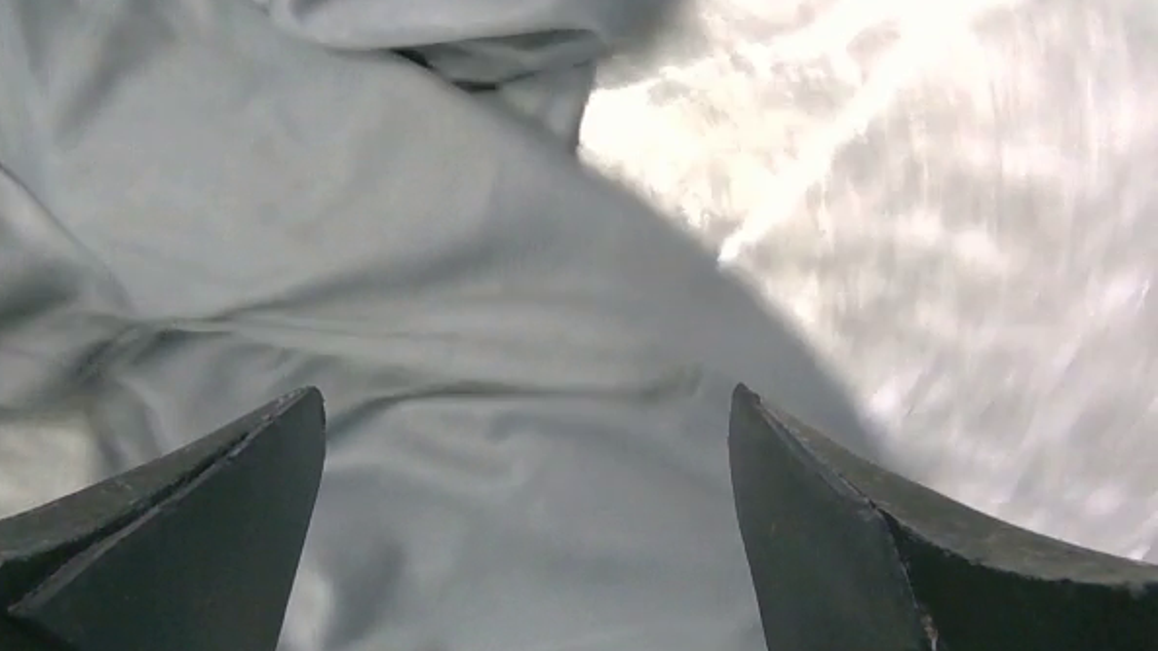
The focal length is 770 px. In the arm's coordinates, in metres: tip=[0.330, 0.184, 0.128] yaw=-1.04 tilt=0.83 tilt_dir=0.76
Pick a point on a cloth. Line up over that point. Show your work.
Cloth: pixel (246, 102)
Where the gripper would land: (619, 340)
Gap right in the picture ≈ -0.140 m
Gap up in the picture ≈ 0.084 m
Picture right, in the arm's axes = (cos(yaw), sin(yaw)) = (cos(-1.04), sin(-1.04)) = (0.506, -0.862)
Picture up, in the arm's axes = (-sin(yaw), cos(yaw)) = (0.862, 0.506)
Move = gap right × picture right + gap up × picture up = -0.140 × (0.506, -0.862) + 0.084 × (0.862, 0.506) = (0.002, 0.163) m
New position = tip + move = (0.330, 0.184) + (0.002, 0.163) = (0.332, 0.347) m
Distance to move = √(0.002² + 0.163²) = 0.163 m
Lined up to begin with (within 0.02 m)? 0.163 ≥ 0.02, so no
